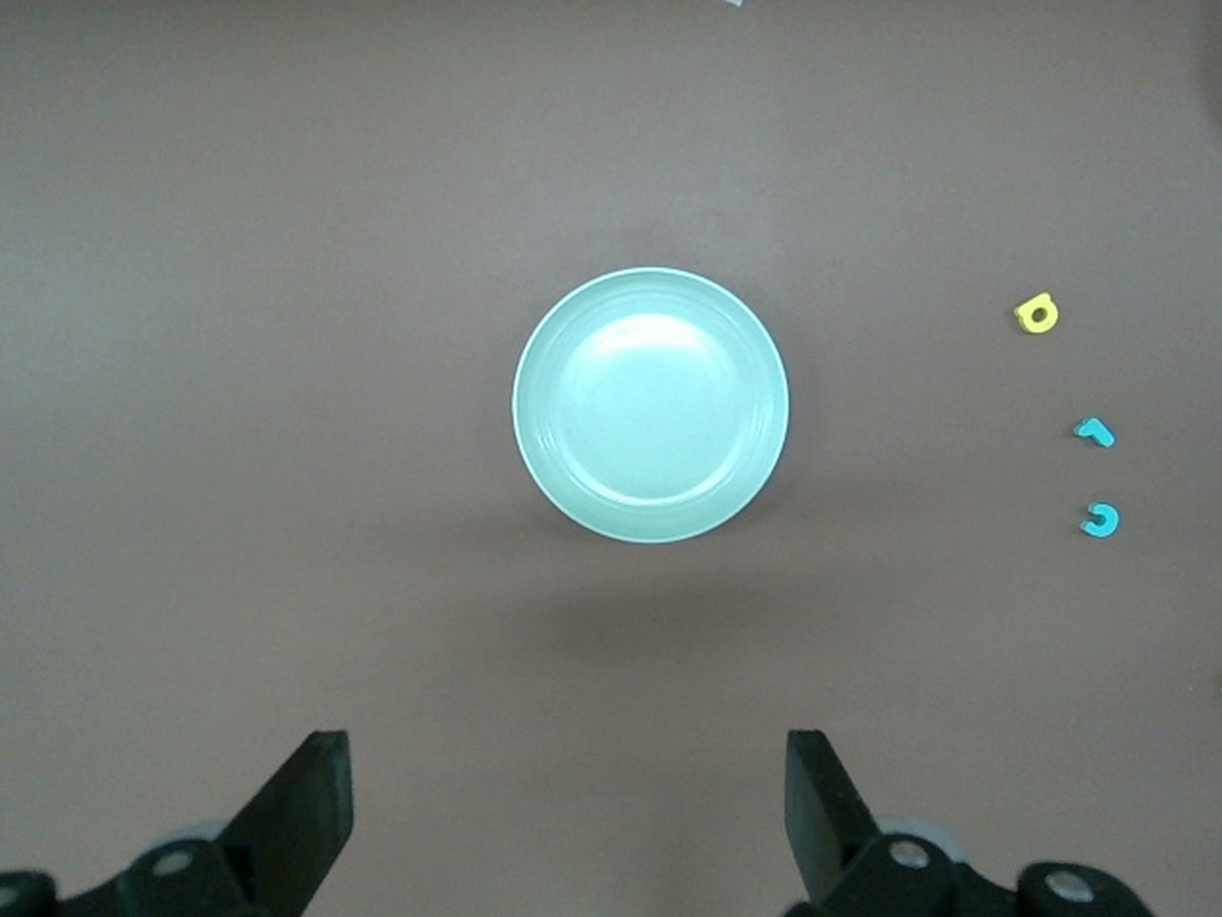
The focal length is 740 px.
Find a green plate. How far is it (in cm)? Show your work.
Location: (652, 392)
Edges: (514, 405), (787, 405)
Apparent span = 787 - 514 = 273 px
Real span ≈ 19.6 cm
Depth = focal length * real span / apparent span = 740 * 19.6 / 273 = 53.1 cm
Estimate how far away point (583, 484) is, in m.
0.555
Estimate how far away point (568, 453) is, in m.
0.555
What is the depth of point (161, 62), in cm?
53.9
